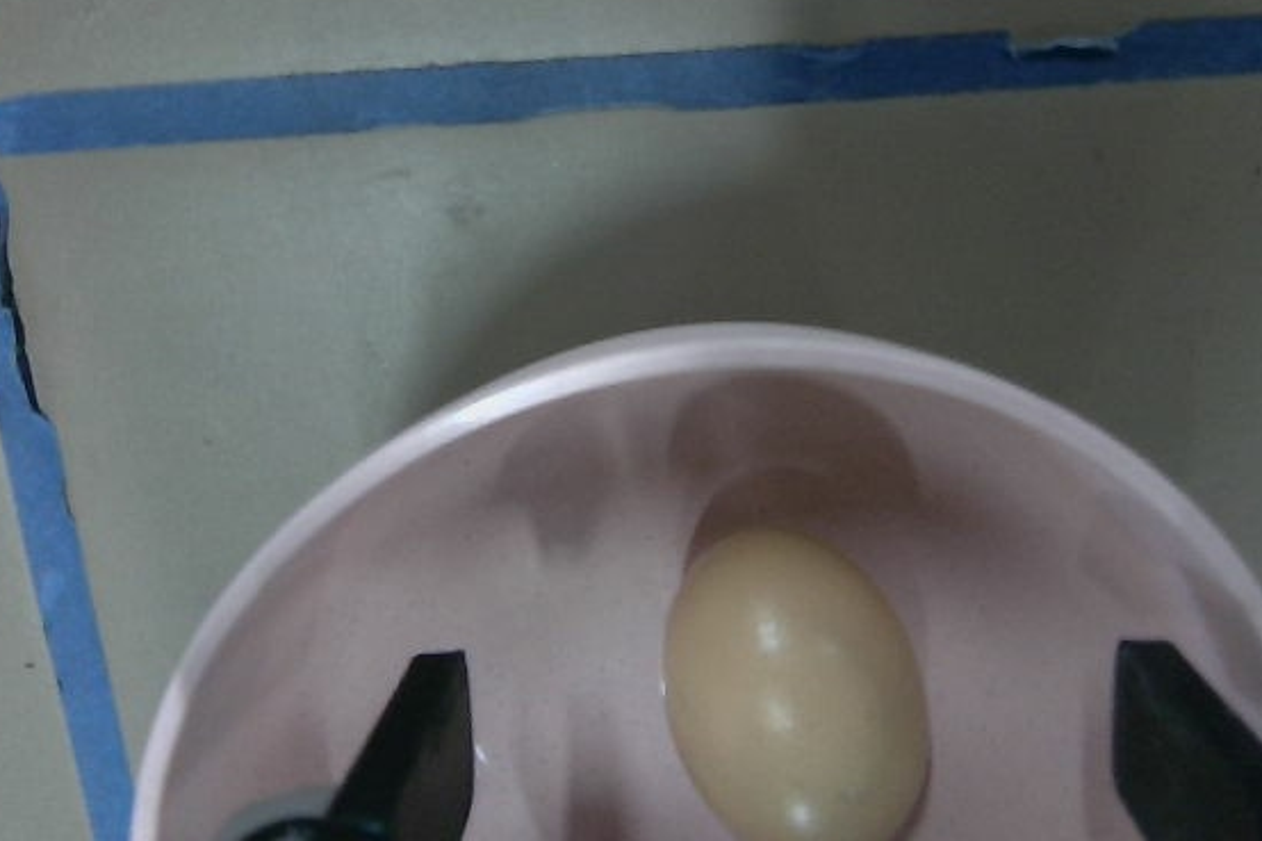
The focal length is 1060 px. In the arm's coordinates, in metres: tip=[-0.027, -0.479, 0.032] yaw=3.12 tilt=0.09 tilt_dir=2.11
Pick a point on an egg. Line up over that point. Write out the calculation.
Egg: pixel (791, 684)
Going straight down, the gripper lands at: (777, 653)
Offset right in the image ≈ 0.002 m
Offset up in the image ≈ -0.005 m
Image right, in the arm's axes = (cos(yaw), sin(yaw)) = (cos(3.12), sin(3.12)) = (-1.000, 0.022)
Image up, in the arm's axes = (-sin(yaw), cos(yaw)) = (-0.022, -1.000)
Move = offset right · image right + offset up · image up = 0.002 · (-1.000, 0.022) + (-0.005) · (-0.022, -1.000) = (-0.002, 0.005) m
Target = tip + move = (-0.027, -0.479) + (-0.002, 0.005) = (-0.029, -0.474) m
Distance to move = √((-0.002)² + 0.005²) = 0.005 m
Lined up already (within 0.02 m)? 0.005 < 0.02, so yes
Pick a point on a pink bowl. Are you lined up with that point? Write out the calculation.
Pink bowl: pixel (536, 525)
Going straight down, the gripper lands at: (777, 653)
Offset right in the image ≈ -0.039 m
Offset up in the image ≈ 0.014 m
Image right, in the arm's axes = (cos(yaw), sin(yaw)) = (cos(3.12), sin(3.12)) = (-1.000, 0.022)
Image up, in the arm's axes = (-sin(yaw), cos(yaw)) = (-0.022, -1.000)
Move = offset right · image right + offset up · image up = -0.039 · (-1.000, 0.022) + 0.014 · (-0.022, -1.000) = (0.039, -0.015) m
Target = tip + move = (-0.027, -0.479) + (0.039, -0.015) = (0.012, -0.494) m
Distance to move = √(0.039² + (-0.015)²) = 0.042 m
Lined up (within 0.02 m)? 0.042 ≥ 0.02, so no
